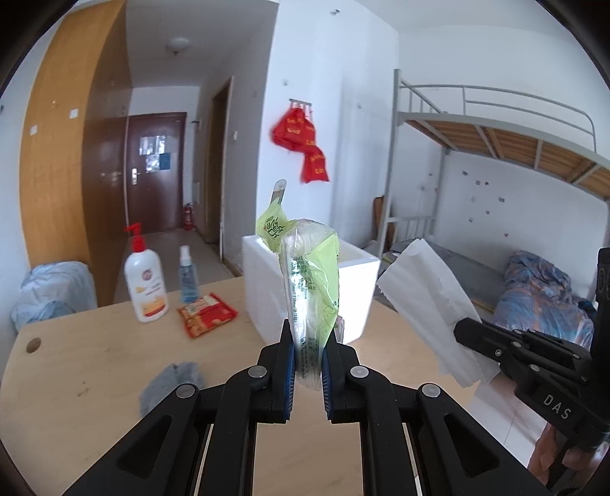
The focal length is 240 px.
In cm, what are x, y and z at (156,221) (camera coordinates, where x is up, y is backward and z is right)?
(74.4, -332.6, -252.8)

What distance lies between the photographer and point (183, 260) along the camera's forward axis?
1.472ft

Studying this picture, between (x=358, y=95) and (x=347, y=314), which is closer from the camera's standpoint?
(x=347, y=314)

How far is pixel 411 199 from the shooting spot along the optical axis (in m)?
2.276

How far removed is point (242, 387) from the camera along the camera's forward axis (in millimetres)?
70

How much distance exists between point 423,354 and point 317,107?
1.879 meters

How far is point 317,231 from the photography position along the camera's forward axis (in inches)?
3.64

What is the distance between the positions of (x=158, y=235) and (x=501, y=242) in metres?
4.501

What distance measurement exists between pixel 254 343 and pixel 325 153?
1.805 m

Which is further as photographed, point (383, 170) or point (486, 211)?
point (383, 170)

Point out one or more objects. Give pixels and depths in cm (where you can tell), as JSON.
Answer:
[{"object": "wooden table", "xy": [88, 366]}, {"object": "small blue spray bottle", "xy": [187, 275], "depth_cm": 45.7}, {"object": "white pump bottle", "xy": [146, 282], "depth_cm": 36.9}, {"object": "green plastic tissue pack", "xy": [311, 289], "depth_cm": 9.3}, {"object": "red snack packet", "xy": [206, 314], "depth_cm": 41.7}]

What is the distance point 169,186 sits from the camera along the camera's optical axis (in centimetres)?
326.3

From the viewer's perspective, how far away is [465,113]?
0.896m

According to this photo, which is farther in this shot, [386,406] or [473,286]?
[473,286]

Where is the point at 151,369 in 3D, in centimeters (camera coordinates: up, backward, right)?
(-16.7, -29.2, -25.0)

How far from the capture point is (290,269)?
90 millimetres

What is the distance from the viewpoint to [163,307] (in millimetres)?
422

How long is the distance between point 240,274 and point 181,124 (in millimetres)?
2919
